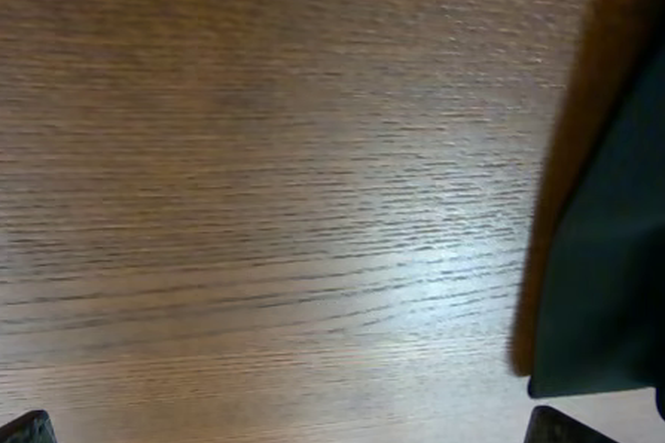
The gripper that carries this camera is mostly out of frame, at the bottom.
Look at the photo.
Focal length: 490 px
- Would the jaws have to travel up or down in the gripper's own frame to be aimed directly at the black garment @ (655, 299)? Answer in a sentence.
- It's down in the gripper's frame.
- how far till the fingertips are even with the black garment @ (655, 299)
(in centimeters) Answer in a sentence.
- The black garment is 9.2 cm ahead.
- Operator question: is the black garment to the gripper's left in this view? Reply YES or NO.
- NO.
